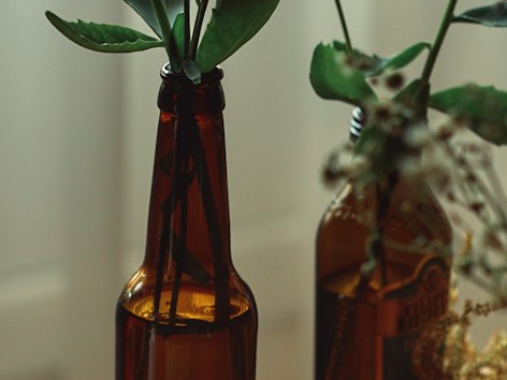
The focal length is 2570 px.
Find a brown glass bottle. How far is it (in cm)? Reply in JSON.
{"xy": [188, 354], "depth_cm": 118.7}
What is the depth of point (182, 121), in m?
1.168
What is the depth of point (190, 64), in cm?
116.3
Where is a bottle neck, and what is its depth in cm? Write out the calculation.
Pixel: (189, 184)
Endpoints: (189, 81), (189, 281)
Apparent size = 281 − 81 = 200 px
Actual size ≈ 9.2 cm
Distance from the camera = focal length × actual size ÷ apparent size = 2570 × 9.2 ÷ 200 = 118.2 cm
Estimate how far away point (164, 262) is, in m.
1.188
